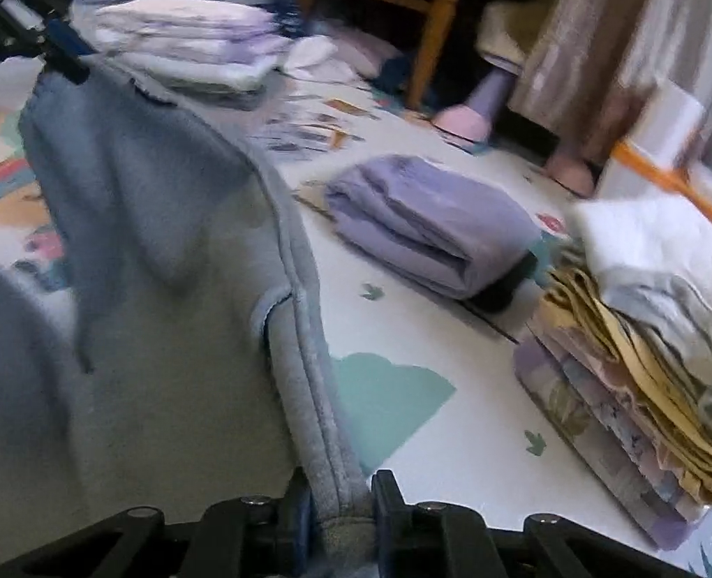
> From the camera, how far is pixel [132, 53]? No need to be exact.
606 mm
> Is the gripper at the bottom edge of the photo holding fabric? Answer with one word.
Yes
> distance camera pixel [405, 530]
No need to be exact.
91 mm
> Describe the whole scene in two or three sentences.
A black gripper holds a piece of grey fabric above a pale floor covering printed with colourful shapes. Folded cloth items lie around it, some in stacks and one on its own. In the background there are hanging curtain-like fabric and a wooden leg.
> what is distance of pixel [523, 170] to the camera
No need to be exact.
939 mm
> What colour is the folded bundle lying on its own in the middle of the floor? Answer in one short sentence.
The folded bundle is light purple.
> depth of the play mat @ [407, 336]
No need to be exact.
429 mm
